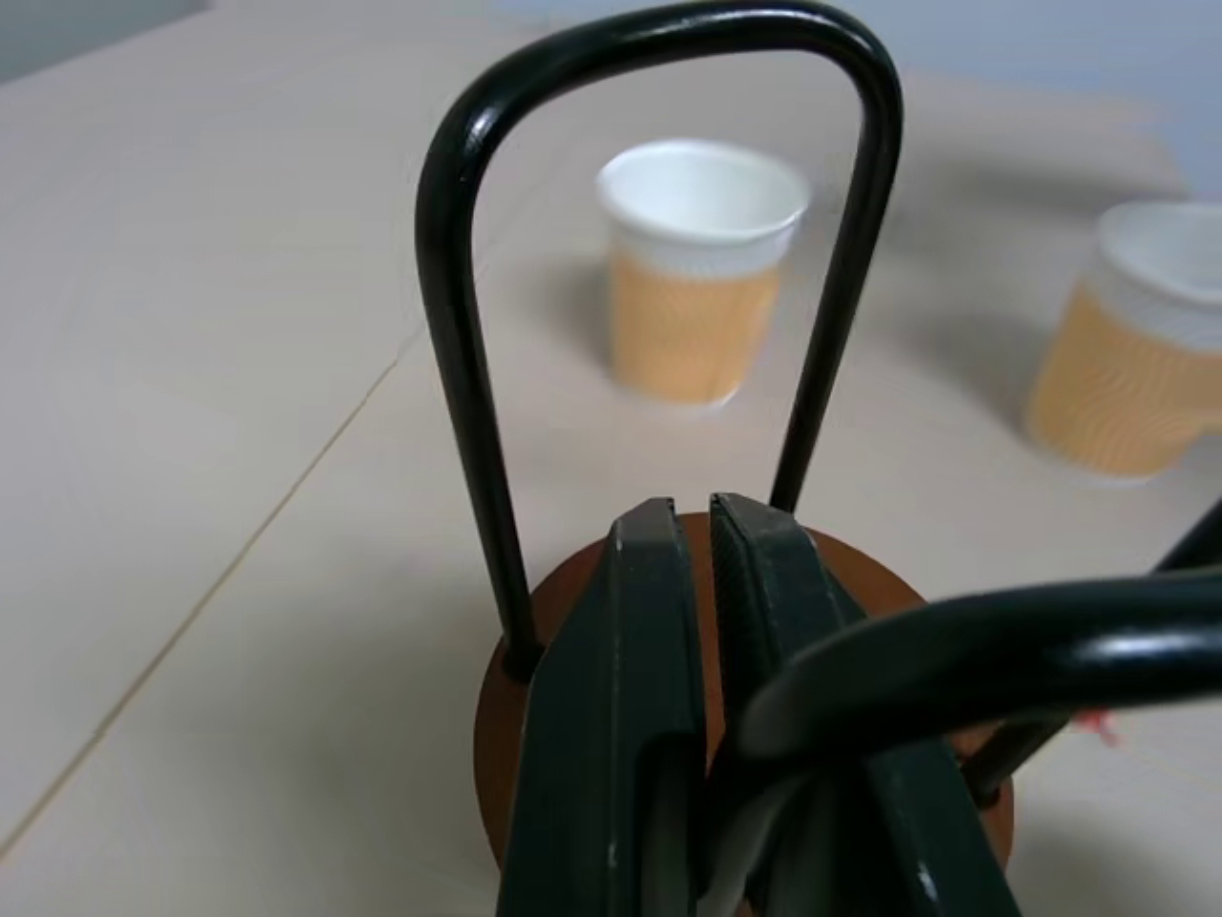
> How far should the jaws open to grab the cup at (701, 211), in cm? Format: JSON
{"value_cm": 6.2}
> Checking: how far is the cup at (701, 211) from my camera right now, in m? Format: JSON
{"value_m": 0.299}
